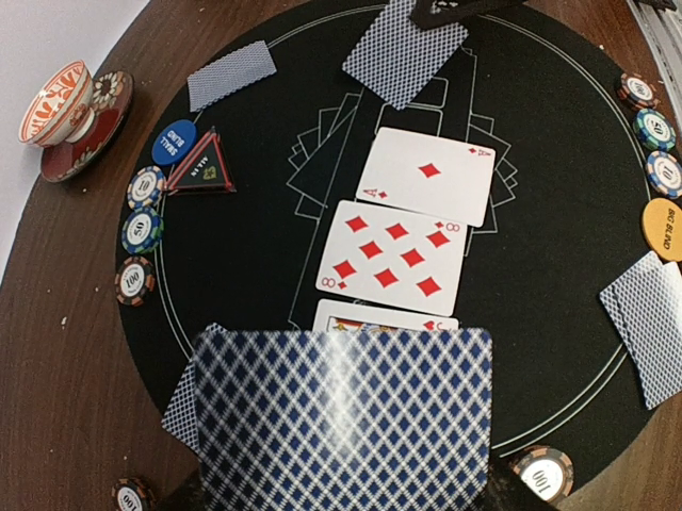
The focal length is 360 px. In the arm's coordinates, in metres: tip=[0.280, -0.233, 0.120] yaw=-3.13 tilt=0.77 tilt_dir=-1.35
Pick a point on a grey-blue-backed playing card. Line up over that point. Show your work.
Grey-blue-backed playing card: pixel (315, 419)
Spot straight below the gripper: (354, 452)
Gap right in the image ~ -0.001 m
Gap up in the image ~ 0.013 m
Image right, in the arm's axes = (cos(yaw), sin(yaw)) = (cos(-3.13), sin(-3.13)) = (-1.000, -0.012)
Image up, in the arm's axes = (-sin(yaw), cos(yaw)) = (0.012, -1.000)
Move = gap right * image right + gap up * image up = -0.001 * (-1.000, -0.012) + 0.013 * (0.012, -1.000) = (0.001, -0.013) m
Target = tip + move = (0.280, -0.233) + (0.001, -0.013) = (0.281, -0.246) m
Distance to move = sqrt(0.001**2 + (-0.013)**2) = 0.013 m
Lined up already (within 0.02 m)? 0.013 < 0.02, so yes
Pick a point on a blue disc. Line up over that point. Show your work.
Blue disc: pixel (174, 143)
Spot straight below the gripper: (354, 452)
Gap right in the image ~ -0.182 m
Gap up in the image ~ 0.212 m
Image right, in the arm's axes = (cos(yaw), sin(yaw)) = (cos(-3.13), sin(-3.13)) = (-1.000, -0.012)
Image up, in the arm's axes = (-sin(yaw), cos(yaw)) = (0.012, -1.000)
Move = gap right * image right + gap up * image up = -0.182 * (-1.000, -0.012) + 0.212 * (0.012, -1.000) = (0.185, -0.210) m
Target = tip + move = (0.280, -0.233) + (0.185, -0.210) = (0.465, -0.443) m
Distance to move = sqrt(0.185**2 + (-0.210)**2) = 0.280 m
Lined up already (within 0.02 m)? 0.280 >= 0.02, so no
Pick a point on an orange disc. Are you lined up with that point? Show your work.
Orange disc: pixel (662, 218)
Spot straight below the gripper: (354, 452)
Gap right in the image ~ 0.203 m
Gap up in the image ~ 0.114 m
Image right, in the arm's axes = (cos(yaw), sin(yaw)) = (cos(-3.13), sin(-3.13)) = (-1.000, -0.012)
Image up, in the arm's axes = (-sin(yaw), cos(yaw)) = (0.012, -1.000)
Move = gap right * image right + gap up * image up = 0.203 * (-1.000, -0.012) + 0.114 * (0.012, -1.000) = (-0.202, -0.116) m
Target = tip + move = (0.280, -0.233) + (-0.202, -0.116) = (0.078, -0.349) m
Distance to move = sqrt((-0.202)**2 + (-0.116)**2) = 0.233 m
Lined up (within 0.02 m)? 0.233 >= 0.02, so no
